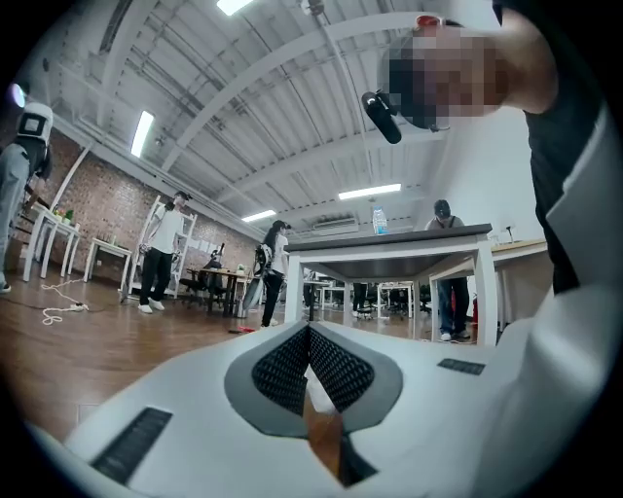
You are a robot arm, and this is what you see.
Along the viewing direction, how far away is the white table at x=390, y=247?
About 0.46m
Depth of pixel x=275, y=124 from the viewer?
About 1.93m
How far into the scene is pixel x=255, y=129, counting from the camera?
About 2.01m
